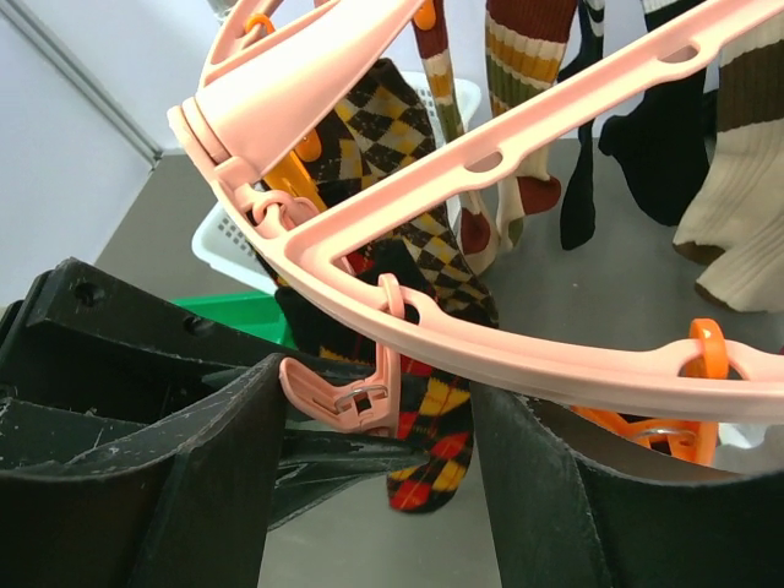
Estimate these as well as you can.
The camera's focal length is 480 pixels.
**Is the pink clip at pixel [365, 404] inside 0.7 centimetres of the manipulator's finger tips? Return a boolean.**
false

